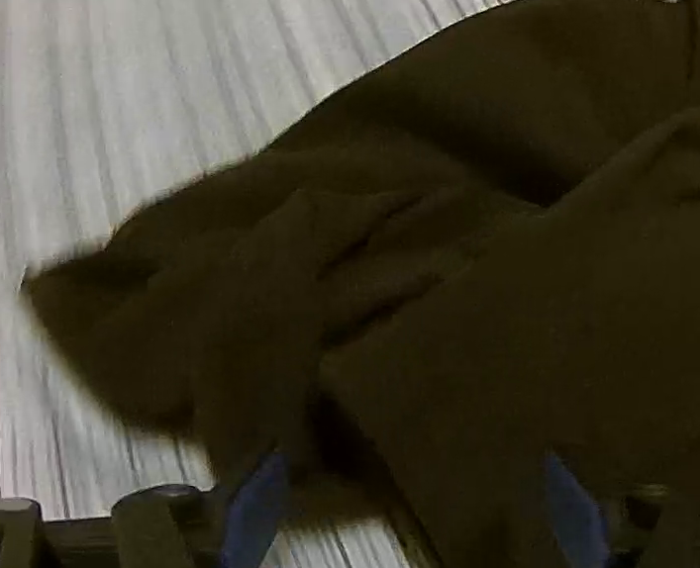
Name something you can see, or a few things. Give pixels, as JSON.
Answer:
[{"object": "bunched sleeve", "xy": [196, 321]}]

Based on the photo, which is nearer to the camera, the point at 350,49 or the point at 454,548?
the point at 454,548

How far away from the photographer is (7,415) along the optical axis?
220 mm

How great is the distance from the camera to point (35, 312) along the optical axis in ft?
0.77

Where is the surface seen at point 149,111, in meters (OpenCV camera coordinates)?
(-0.077, -0.065, 0.270)

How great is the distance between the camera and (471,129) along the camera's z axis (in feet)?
0.85

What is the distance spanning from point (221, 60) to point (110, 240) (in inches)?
3.45

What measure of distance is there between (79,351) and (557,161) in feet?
0.57

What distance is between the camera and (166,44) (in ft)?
0.94

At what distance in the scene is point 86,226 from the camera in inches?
9.74

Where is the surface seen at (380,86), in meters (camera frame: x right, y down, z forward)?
(0.010, -0.072, 0.266)

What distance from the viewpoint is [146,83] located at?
277 mm

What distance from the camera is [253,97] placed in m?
0.27

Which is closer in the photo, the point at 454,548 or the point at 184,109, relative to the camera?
the point at 454,548

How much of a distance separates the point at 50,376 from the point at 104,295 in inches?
1.26

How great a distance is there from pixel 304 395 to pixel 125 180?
0.339ft

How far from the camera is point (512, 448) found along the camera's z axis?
207 millimetres
